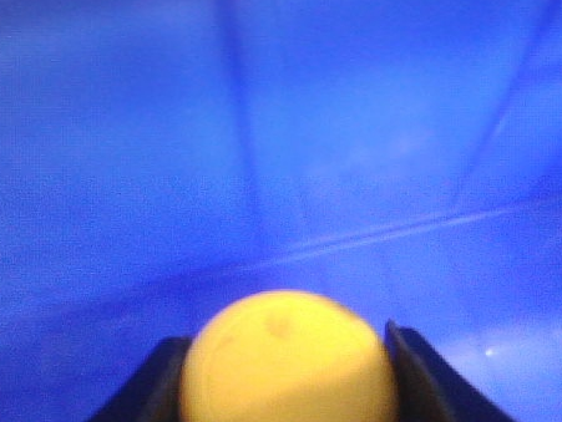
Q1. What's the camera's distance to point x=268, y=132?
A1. About 0.145 m.

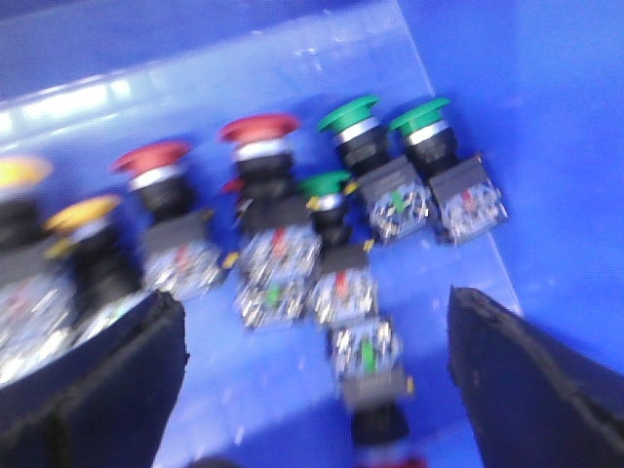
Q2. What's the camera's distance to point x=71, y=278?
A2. About 0.216 m.

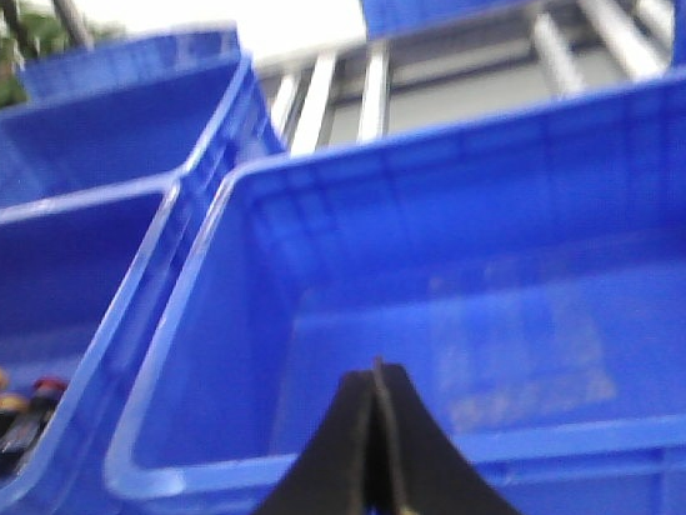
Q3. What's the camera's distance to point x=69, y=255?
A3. About 0.647 m.

